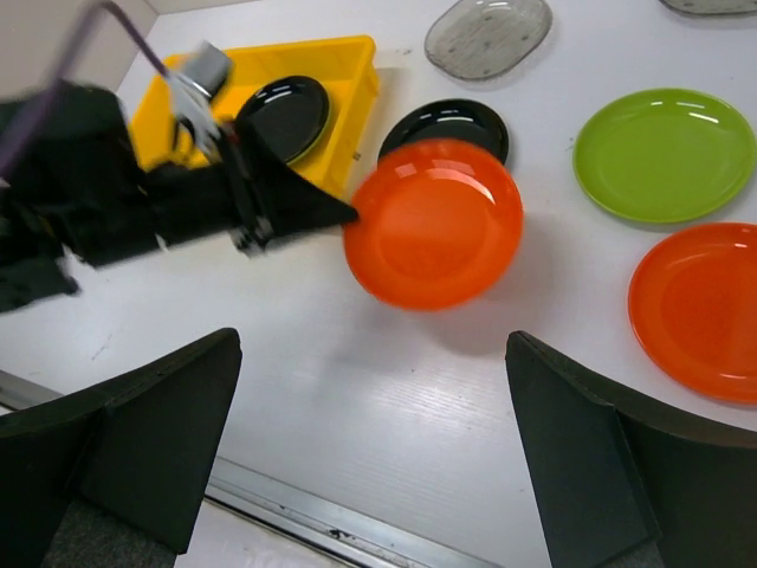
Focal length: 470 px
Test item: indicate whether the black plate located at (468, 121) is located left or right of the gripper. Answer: Right.
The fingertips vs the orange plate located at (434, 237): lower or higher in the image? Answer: Lower.
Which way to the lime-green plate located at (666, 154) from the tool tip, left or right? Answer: Right.
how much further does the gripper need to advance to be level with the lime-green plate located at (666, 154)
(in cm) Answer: Roughly 29.9cm.
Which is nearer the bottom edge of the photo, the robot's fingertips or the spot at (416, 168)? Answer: The robot's fingertips.
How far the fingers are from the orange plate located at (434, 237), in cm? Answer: Roughly 24.7cm.
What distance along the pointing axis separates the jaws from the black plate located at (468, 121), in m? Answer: Roughly 0.402m.
